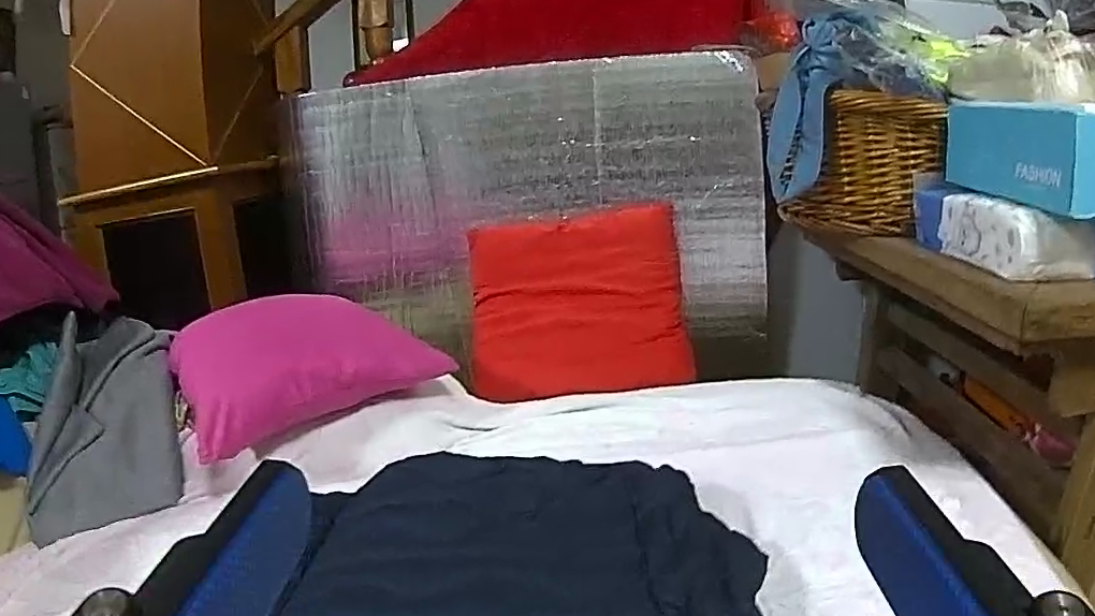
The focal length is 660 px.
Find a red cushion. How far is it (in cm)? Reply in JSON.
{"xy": [574, 303], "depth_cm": 118.2}
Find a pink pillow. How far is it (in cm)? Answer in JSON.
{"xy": [271, 366], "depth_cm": 81.4}
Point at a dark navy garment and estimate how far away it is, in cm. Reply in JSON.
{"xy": [467, 578], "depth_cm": 52.3}
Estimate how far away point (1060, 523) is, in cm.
62.4
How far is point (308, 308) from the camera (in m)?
0.953
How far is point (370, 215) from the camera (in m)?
1.309
